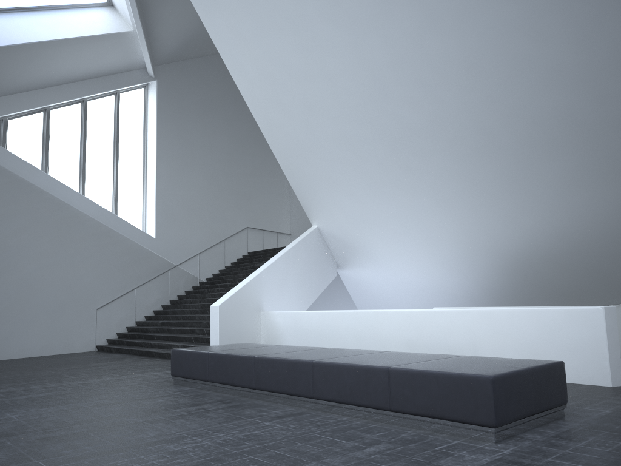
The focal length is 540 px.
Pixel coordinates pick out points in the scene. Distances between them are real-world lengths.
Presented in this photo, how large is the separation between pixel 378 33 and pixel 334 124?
3.15 metres

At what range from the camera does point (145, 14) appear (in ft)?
53.7

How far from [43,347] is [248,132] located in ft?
42.2

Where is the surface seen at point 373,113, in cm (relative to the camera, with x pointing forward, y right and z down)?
(1119, 132, -249)

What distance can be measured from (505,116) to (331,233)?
8514 mm

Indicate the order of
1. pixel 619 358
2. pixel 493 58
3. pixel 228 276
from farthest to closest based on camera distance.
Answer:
1. pixel 228 276
2. pixel 493 58
3. pixel 619 358

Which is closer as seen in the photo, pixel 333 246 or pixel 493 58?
pixel 493 58

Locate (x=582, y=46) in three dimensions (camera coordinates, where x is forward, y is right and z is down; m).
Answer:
(7.40, 3.74, -2.57)

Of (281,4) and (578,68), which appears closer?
(578,68)

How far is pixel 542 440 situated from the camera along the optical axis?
4.68 meters

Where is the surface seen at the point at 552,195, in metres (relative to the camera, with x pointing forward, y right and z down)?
(9.89, 4.46, -0.70)

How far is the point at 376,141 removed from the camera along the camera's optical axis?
39.0 feet

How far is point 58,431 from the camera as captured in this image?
553 cm

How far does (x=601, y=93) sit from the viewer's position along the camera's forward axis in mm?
7761

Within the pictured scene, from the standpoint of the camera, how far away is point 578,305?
12019 mm

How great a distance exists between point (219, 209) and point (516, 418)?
1831cm

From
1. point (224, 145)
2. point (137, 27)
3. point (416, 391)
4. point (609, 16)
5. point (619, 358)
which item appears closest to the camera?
point (416, 391)

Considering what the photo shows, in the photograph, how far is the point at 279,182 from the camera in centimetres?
2594

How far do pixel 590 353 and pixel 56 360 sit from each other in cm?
1223

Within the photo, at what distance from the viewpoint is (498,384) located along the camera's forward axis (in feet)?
15.4

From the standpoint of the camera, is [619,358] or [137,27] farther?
[137,27]

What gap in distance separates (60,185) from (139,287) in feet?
13.9

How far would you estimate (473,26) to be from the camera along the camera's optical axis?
8197 millimetres
